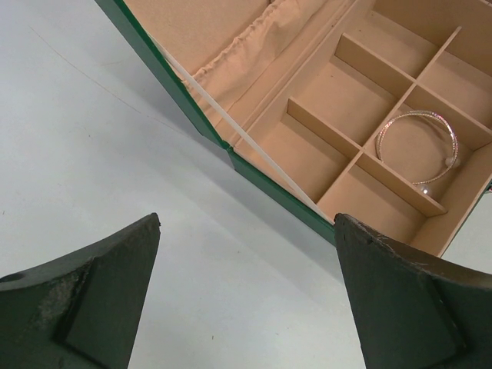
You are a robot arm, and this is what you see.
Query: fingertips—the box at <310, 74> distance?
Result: My estimate: 18.2 centimeters.
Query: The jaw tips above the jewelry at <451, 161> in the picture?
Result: No.
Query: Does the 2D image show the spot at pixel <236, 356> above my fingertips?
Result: No.
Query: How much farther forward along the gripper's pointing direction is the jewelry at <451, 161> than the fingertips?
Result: Close to 10.5 centimeters.
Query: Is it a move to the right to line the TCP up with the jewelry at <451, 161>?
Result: Yes
